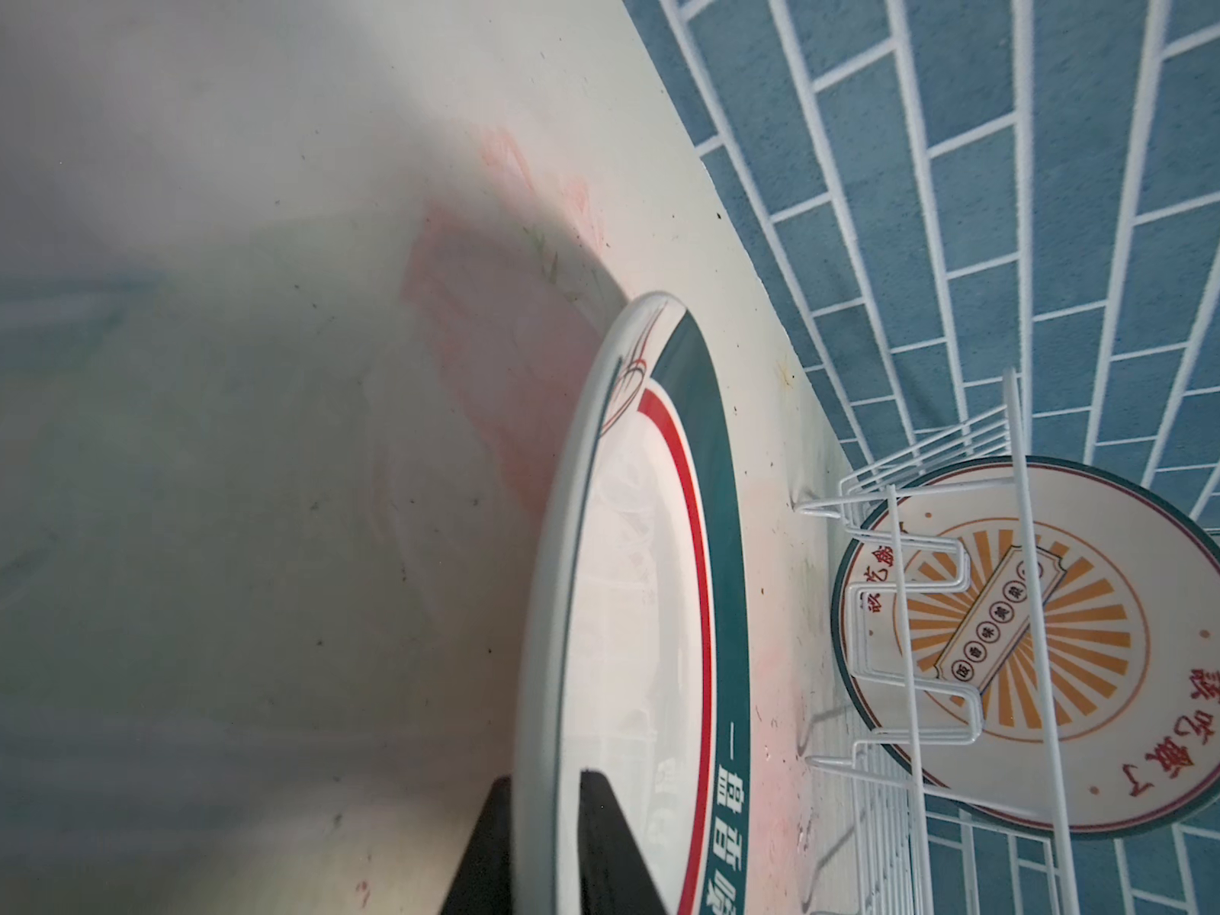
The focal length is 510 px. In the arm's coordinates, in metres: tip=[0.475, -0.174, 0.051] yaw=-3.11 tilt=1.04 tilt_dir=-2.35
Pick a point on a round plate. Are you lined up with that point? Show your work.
Round plate: at (1154, 621)
Going straight down, the gripper lands at: (432, 744)
Gap right in the image ≈ 0.333 m
Gap up in the image ≈ 0.014 m
Image right, in the arm's axes = (cos(yaw), sin(yaw)) = (cos(-3.11), sin(-3.11)) = (-1.000, -0.032)
Image up, in the arm's axes = (-sin(yaw), cos(yaw)) = (0.032, -1.000)
Move = gap right * image right + gap up * image up = 0.333 * (-1.000, -0.032) + 0.014 * (0.032, -1.000) = (-0.333, -0.025) m
Target = tip + move = (0.475, -0.174) + (-0.333, -0.025) = (0.142, -0.199) m
Distance to move = sqrt((-0.333)^2 + (-0.025)^2) = 0.334 m
Lined up (within 0.02 m)? 0.334 >= 0.02, so no
